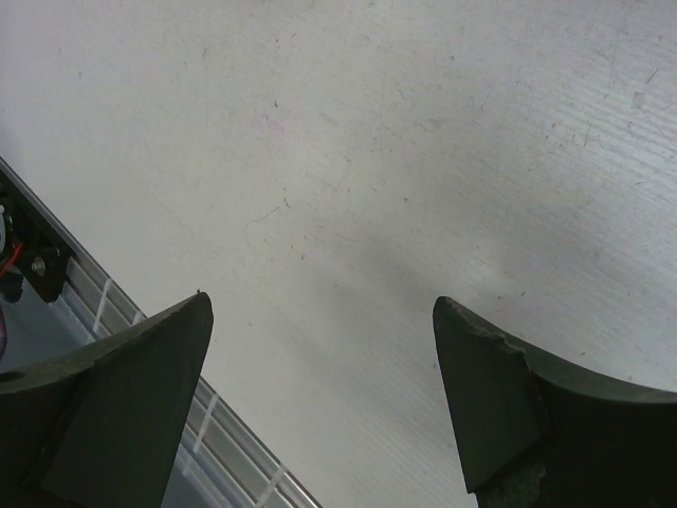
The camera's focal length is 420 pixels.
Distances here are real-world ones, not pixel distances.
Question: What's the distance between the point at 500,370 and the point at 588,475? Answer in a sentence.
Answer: The straight-line distance between the point at 500,370 and the point at 588,475 is 29 millimeters.

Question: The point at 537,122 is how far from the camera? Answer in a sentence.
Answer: The range from the camera to the point at 537,122 is 173 millimeters.

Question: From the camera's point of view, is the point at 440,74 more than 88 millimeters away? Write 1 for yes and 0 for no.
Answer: 1

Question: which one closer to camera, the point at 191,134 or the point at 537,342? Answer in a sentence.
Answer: Of the point at 191,134 and the point at 537,342, nearest the camera position is the point at 537,342.

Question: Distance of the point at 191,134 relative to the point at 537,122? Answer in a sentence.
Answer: The point at 537,122 and the point at 191,134 sit about 213 millimeters from each other.

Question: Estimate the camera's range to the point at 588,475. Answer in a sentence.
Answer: The distance from the camera to the point at 588,475 is 62 millimeters.

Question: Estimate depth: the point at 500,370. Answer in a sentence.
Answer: The image puts the point at 500,370 at a depth of 90 millimeters.

